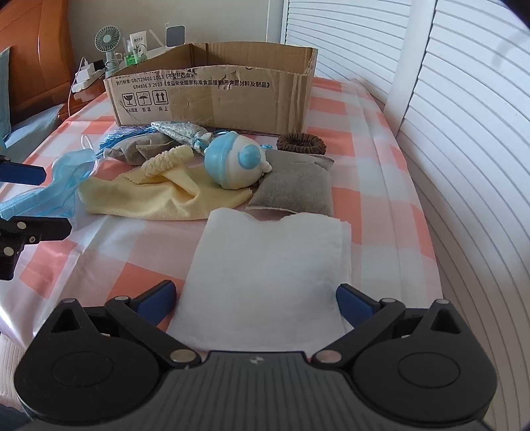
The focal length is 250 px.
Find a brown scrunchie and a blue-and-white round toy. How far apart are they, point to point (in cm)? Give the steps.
Brown scrunchie: pixel (300, 143), depth ≈ 24.7 cm
Blue-and-white round toy: pixel (232, 161), depth ≈ 18.1 cm
Gap across the image ≈ 7.6 cm
Depth gap = 24.7 − 18.1 = 6.6 cm
Distance = √(gap across the image² + depth gap²) = √(7.6² + 6.6²) = 10.1 cm
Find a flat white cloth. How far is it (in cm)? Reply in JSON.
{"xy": [268, 266], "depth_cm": 15.2}
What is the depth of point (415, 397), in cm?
3.6
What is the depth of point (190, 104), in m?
0.248
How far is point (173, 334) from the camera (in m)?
0.125
